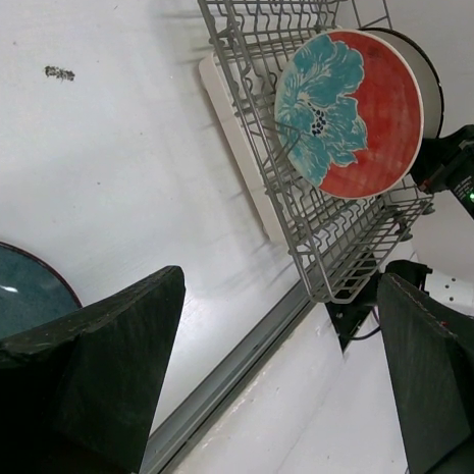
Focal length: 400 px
fingers to the plate at (348, 102) how far
A: 80 centimetres
B: 43 centimetres
C: 23 centimetres
B: 43 centimetres
